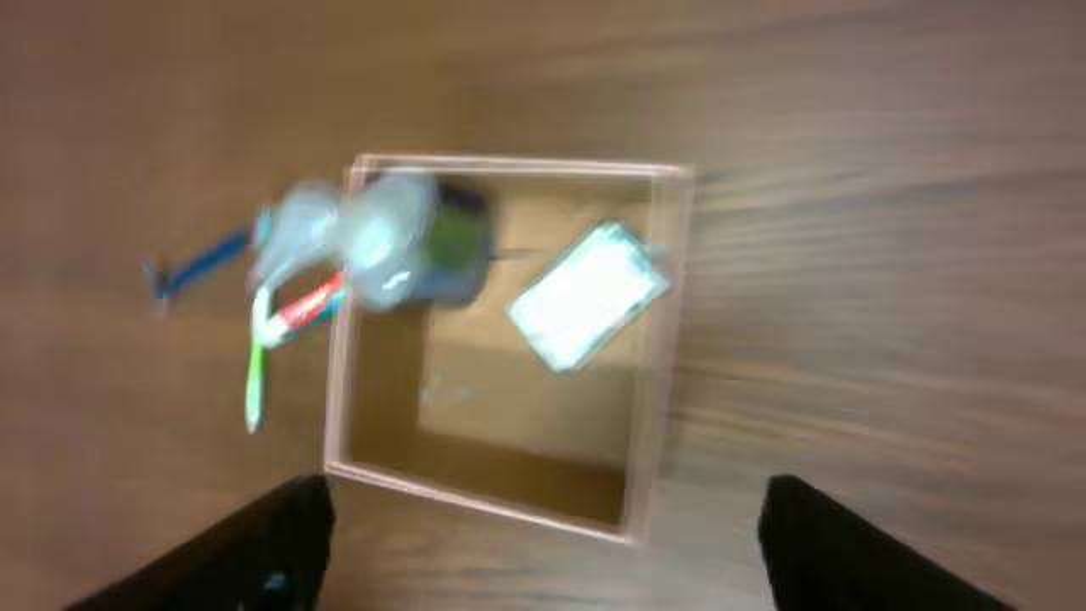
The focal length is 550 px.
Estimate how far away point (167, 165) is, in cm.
51.4
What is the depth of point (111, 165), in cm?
53.9
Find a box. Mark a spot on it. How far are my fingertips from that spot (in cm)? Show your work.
Where the fingertips would meet: pixel (537, 505), depth ≈ 9.5 cm
Box: pixel (469, 430), depth ≈ 40.9 cm
Forward = object depth − fingertip depth = 40.9 − 9.5 = 31.4 cm
Right of the fingertips ≈ -5.1 cm
Down from the fingertips ≈ 5.9 cm
Total distance = √(forward² + right² + down²) = √(31.4² + (-5.1)² + 5.9²) = 32.4 cm
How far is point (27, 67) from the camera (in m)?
0.580
